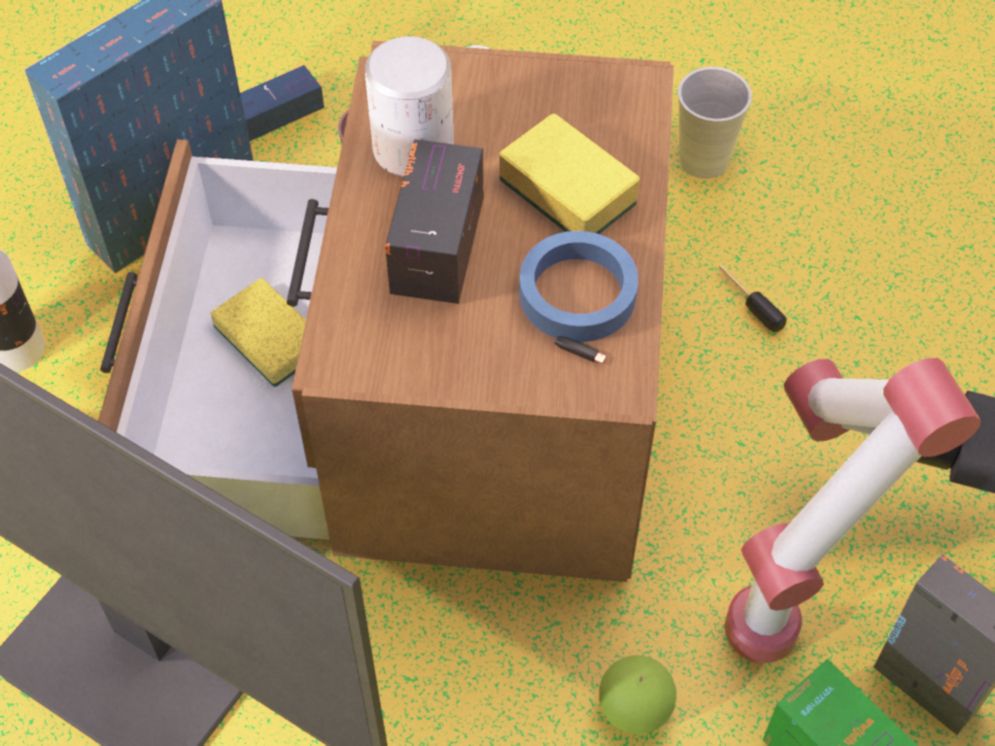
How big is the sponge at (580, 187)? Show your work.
True span ≈ 11.5 cm
Edge pixels: (518, 139), (619, 217)
Span in the image = √((619 - 518)² + (217 - 139)²) = 128 px
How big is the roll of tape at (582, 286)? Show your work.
True span ≈ 9.9 cm
Edge pixels: (520, 286), (636, 286)
Span in the image = 636 - 520 = 116 px
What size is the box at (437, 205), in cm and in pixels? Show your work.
True span ≈ 13.7 cm
Edge pixels: (416, 298), (452, 143)
Span in the image = √((452 - 416)² + (298 - 143)²) = 159 px
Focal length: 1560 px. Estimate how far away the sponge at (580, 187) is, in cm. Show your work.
Distance = focal length × true span / span in the image = 1560 × 11.5 / 128 = 140.2 cm
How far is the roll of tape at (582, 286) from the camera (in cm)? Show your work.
Distance = focal length × true span / span in the image = 1560 × 9.9 / 116 = 133.1 cm
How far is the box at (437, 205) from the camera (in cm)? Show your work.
Distance = focal length × true span / span in the image = 1560 × 13.7 / 159 = 134.4 cm
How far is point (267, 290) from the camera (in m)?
1.664
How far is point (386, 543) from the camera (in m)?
1.499
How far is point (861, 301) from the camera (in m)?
1.702
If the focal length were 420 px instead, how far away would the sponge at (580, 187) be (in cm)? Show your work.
Distance = focal length × true span / span in the image = 420 × 11.5 / 128 = 37.7 cm
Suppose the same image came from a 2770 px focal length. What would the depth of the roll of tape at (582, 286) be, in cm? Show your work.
Distance = focal length × true span / span in the image = 2770 × 9.9 / 116 = 236.4 cm
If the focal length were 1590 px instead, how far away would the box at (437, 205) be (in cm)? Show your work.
Distance = focal length × true span / span in the image = 1590 × 13.7 / 159 = 137.0 cm
